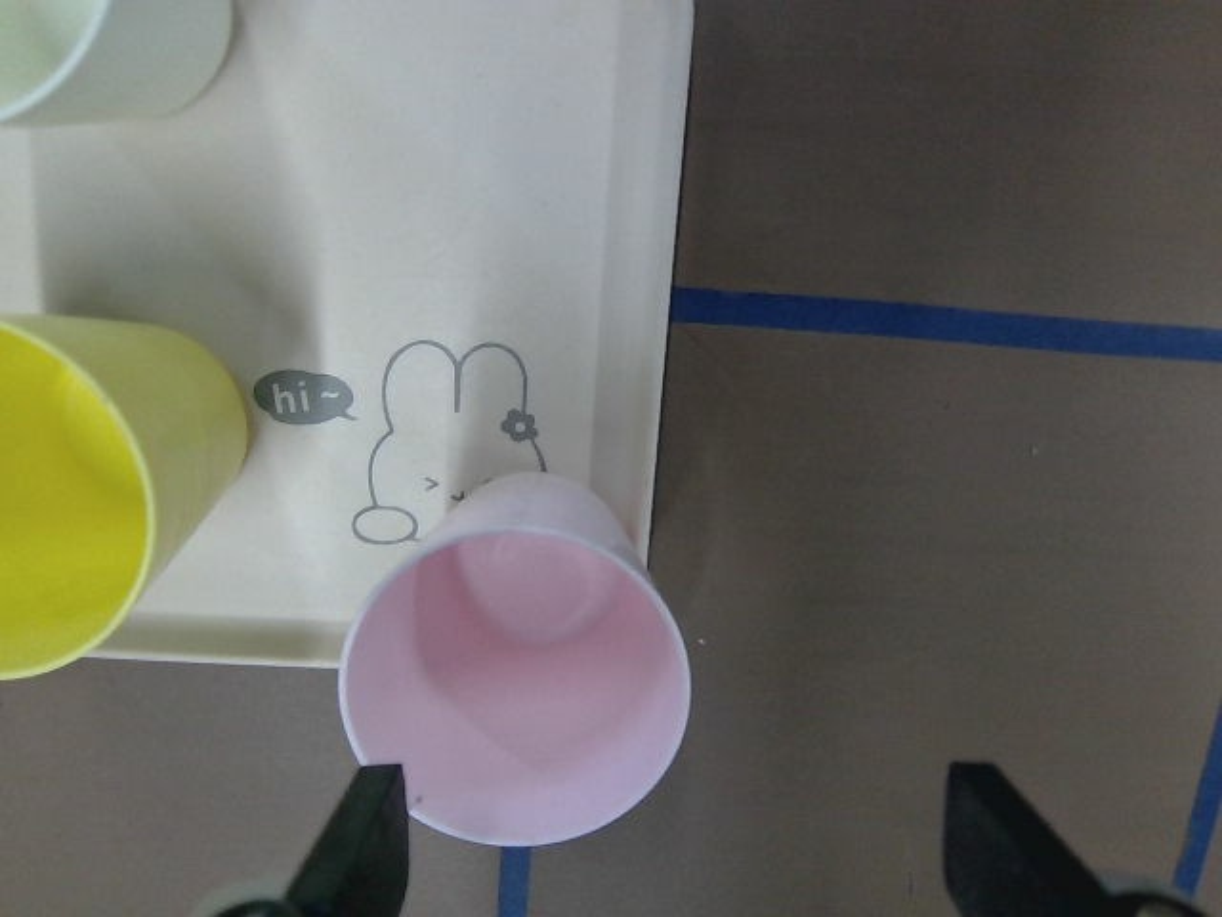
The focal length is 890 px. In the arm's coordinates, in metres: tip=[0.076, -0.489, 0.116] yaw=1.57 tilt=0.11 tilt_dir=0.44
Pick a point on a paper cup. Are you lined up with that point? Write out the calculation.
Paper cup: at (516, 663)
Where the gripper would land: (664, 682)
Gap right in the picture ≈ -0.039 m
Gap up in the picture ≈ -0.026 m, ignoring height (the point only appears above the landing spot because of the viewpoint)
Picture right, in the arm's axes = (cos(yaw), sin(yaw)) = (cos(1.57), sin(1.57)) = (0.001, 1.000)
Picture up, in the arm's axes = (-sin(yaw), cos(yaw)) = (-1.000, 0.001)
Move = gap right · picture right + gap up · picture up = -0.039 · (0.001, 1.000) + (-0.026) · (-1.000, 0.001) = (0.026, -0.039) m
Target = tip + move = (0.076, -0.489) + (0.026, -0.039) = (0.102, -0.528) m
Distance to move = √(0.026² + (-0.039)²) = 0.047 m
Lined up (within 0.02 m)? 0.047 ≥ 0.02, so no
